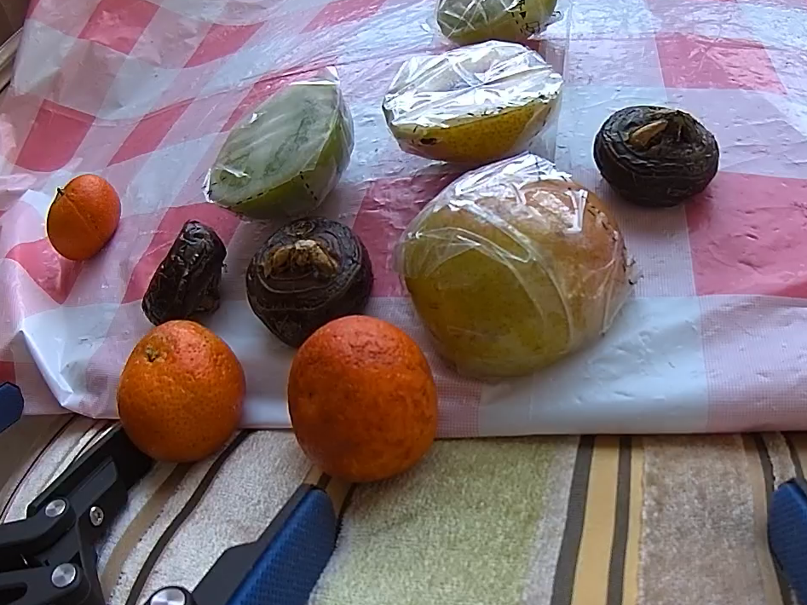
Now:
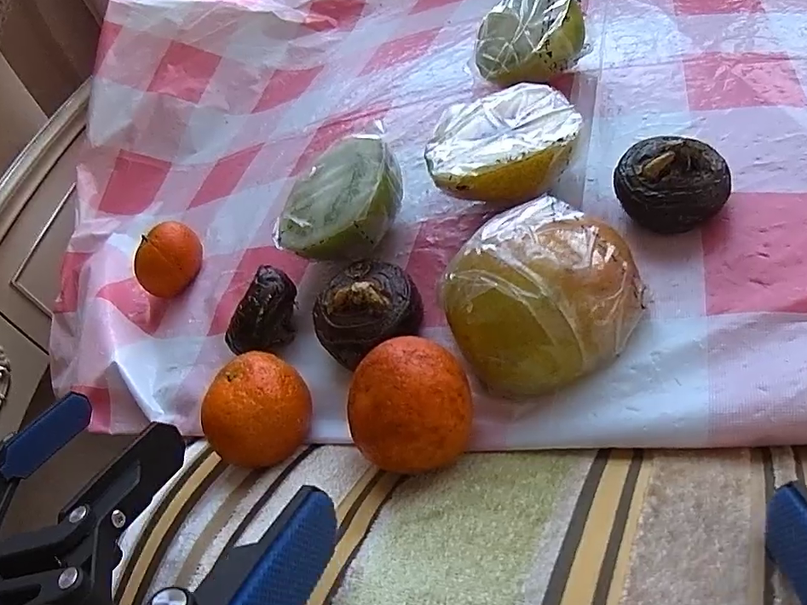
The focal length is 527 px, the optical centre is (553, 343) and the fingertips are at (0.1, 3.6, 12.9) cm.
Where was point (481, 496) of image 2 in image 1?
[457, 491]
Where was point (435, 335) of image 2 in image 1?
[389, 306]
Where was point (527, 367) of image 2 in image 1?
[507, 343]
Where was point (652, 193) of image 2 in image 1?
[640, 162]
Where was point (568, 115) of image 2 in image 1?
[547, 74]
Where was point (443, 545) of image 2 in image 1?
[422, 553]
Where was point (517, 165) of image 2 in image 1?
[492, 120]
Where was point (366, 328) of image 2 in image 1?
[310, 294]
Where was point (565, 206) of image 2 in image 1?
[550, 165]
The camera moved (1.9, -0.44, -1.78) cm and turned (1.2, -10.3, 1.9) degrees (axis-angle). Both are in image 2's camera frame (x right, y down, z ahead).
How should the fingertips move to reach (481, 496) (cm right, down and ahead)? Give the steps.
In image 1: (457, 491)
Lens distortion: small
Corrected for the turn = (457, 491) rotated by (-1.2, 10.3, -1.9) degrees = (558, 502)
Parallax in x = 558 - 481 = 77 px
Pixels from centre = 558 - 553 = 5 px
Depth = (focal length × move right - pixels from centre × move ahead) / parallax = (527 × 1.9 - 5 × (-1.78)) / 77 = (1001.3 - (-8.9)) / 77 = 1010.2 / 77 = 13.1 cm
Right of the camera = (x - centre x) × depth / focal length = (481 - 553) × 13.1 / 527 = -1.8 cm
Down from the camera = (y - centre y) × depth / focal length = (496 - 343) × 13.1 / 527 = 3.8 cm
From the fingertips = (right, down, depth) - fingertips = (-1.8, 3.8, 13.1) - (0.1, 3.6, 12.9) = (-1.9, 0.2, 0.2) cm
Would the fingertips close on that exact spot? yes
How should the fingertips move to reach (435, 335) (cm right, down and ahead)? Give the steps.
In image 1: (389, 306)
Lens distortion: too large to triangulate
Estimated depth ≈ 17.9 cm
Right of the camera = (x - centre x) × depth / focal length = (435 - 553) × 17.9 / 527 = -4.0 cm
Down from the camera = (y - centre y) × depth / focal length = (335 - 343) × 17.9 / 527 = -0.3 cm
From the fingertips = (right, down, depth) - fingertips = (-4.0, -0.3, 17.9) - (0.1, 3.6, 12.9) = (-4.1, -3.9, 5.0) cm
Would the fingertips close on that exact spot? no
